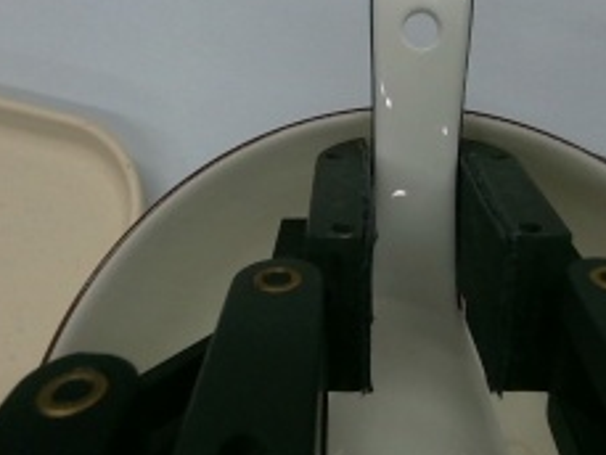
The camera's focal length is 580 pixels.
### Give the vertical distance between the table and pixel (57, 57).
0 millimetres

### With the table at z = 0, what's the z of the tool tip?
54 millimetres

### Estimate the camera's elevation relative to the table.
158 millimetres

